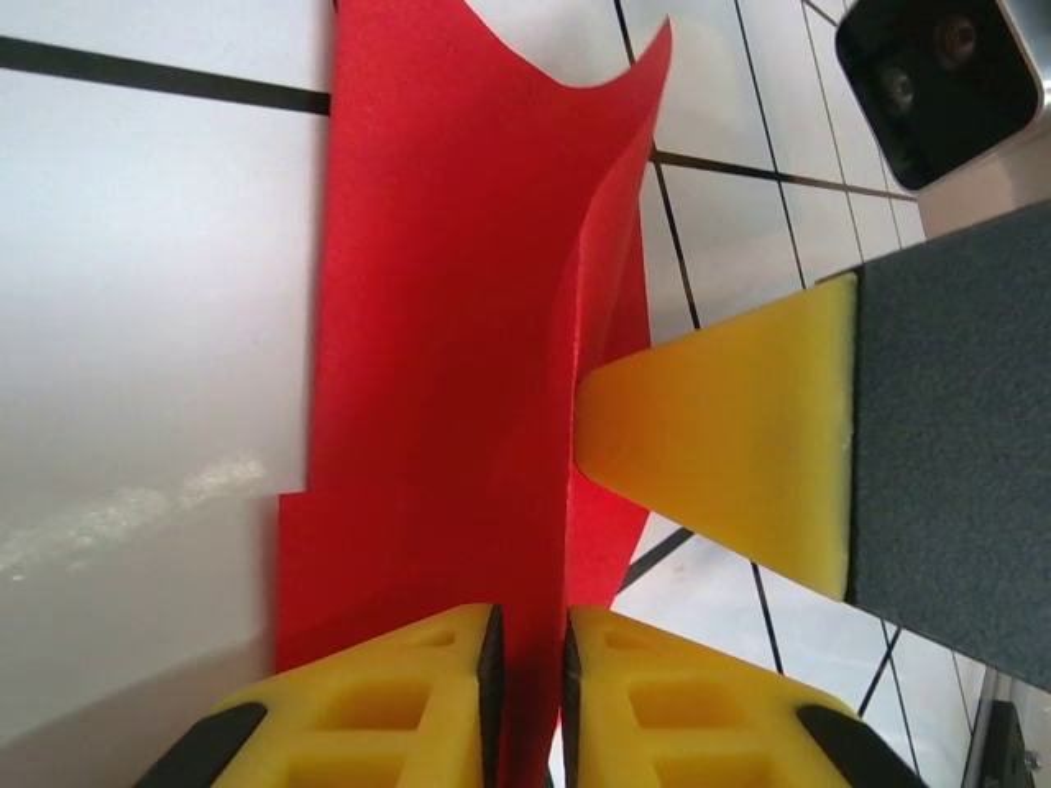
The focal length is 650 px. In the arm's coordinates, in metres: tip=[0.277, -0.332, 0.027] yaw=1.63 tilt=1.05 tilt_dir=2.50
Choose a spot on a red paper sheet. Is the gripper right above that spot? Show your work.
Red paper sheet: pixel (483, 258)
Spot straight below the gripper: (532, 634)
Gap right in the picture: about 0.002 m
Gap up in the picture: about 0.065 m
Picture right, in the arm's axes = (cos(yaw), sin(yaw)) = (cos(1.63), sin(1.63)) = (-0.059, 0.998)
Picture up, in the arm's axes = (-sin(yaw), cos(yaw)) = (-0.998, -0.059)
Move = gap right * picture right + gap up * picture up = 0.002 * (-0.059, 0.998) + 0.065 * (-0.998, -0.059) = (-0.065, -0.002) m
Target = tip + move = (0.277, -0.332) + (-0.065, -0.002) = (0.212, -0.334) m
Length of the move = sqrt((-0.065)^2 + (-0.002)^2) = 0.065 m
Lined up (within 0.02 m)? 0.065 >= 0.02, so no
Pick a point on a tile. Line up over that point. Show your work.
Tile: pixel (818, 212)
Spot straight below the gripper: (532, 634)
Gap right in the picture: about 0.208 m
Gap up in the picture: about 0.166 m
Picture right, in the arm's axes = (cos(yaw), sin(yaw)) = (cos(1.63), sin(1.63)) = (-0.059, 0.998)
Picture up, in the arm's axes = (-sin(yaw), cos(yaw)) = (-0.998, -0.059)
Move = gap right * picture right + gap up * picture up = 0.208 * (-0.059, 0.998) + 0.166 * (-0.998, -0.059) = (-0.178, 0.198) m
Target = tip + move = (0.277, -0.332) + (-0.178, 0.198) = (0.099, -0.134) m
Length of the move = sqrt((-0.178)^2 + 0.198^2) = 0.266 m
Lined up before the move (within 0.02 m)? 0.266 >= 0.02, so no
